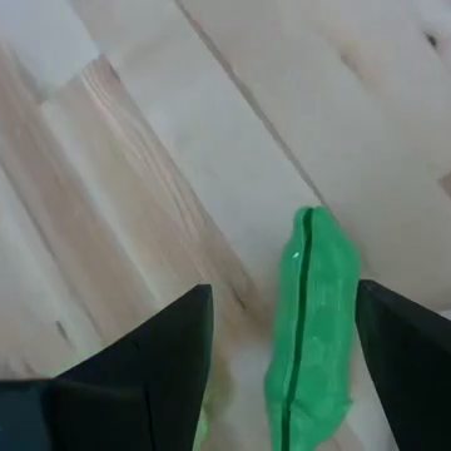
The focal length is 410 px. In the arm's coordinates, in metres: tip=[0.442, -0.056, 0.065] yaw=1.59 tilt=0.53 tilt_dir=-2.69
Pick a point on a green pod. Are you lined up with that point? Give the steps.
Green pod: pixel (310, 328)
Where the gripper would land: (299, 295)
Offset right in the image ~ 0.004 m
Offset up in the image ~ -0.012 m
Image right, in the arm's axes = (cos(yaw), sin(yaw)) = (cos(1.59), sin(1.59)) = (-0.019, 1.000)
Image up, in the arm's axes = (-sin(yaw), cos(yaw)) = (-1.000, -0.019)
Move = offset right * image right + offset up * image up = 0.004 * (-0.019, 1.000) + (-0.012) * (-1.000, -0.019) = (0.012, 0.004) m
New position = tip + move = (0.442, -0.056) + (0.012, 0.004) = (0.454, -0.052) m
Distance to move = sqrt(0.012**2 + 0.004**2) = 0.013 m
Lined up (within 0.02 m)? 0.013 < 0.02, so yes
